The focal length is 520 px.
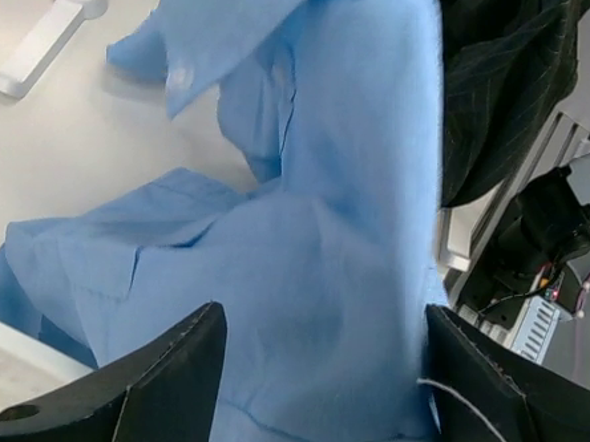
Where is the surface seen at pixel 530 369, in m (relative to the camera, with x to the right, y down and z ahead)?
(0.043, 0.027, 0.090)

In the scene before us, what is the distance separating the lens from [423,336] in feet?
0.444

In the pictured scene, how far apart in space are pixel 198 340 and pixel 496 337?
0.519 m

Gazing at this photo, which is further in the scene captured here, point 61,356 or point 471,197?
point 471,197

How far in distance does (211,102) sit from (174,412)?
0.581 m

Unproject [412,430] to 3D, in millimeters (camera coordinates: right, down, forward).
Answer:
(32, 56, 134)

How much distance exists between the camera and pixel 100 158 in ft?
1.881

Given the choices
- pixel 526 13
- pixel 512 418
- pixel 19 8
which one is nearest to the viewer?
pixel 512 418

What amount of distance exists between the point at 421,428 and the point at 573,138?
0.771 metres

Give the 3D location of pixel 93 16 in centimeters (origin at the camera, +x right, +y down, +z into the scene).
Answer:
(-24.9, -25.4, 67.2)

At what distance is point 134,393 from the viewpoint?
0.272 feet

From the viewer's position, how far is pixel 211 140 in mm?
619

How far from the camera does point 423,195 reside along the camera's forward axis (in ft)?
0.454

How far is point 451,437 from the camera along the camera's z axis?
4.55 inches

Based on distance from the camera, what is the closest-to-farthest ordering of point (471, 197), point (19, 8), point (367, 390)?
point (367, 390) < point (471, 197) < point (19, 8)

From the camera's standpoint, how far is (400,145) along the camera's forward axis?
137mm

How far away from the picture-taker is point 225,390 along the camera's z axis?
17.6 centimetres

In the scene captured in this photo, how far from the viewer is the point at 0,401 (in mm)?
402

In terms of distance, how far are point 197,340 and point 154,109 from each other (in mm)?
549

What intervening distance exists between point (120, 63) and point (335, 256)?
56.5cm

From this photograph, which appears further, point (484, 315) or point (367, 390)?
point (484, 315)

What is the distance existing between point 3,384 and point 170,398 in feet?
1.075
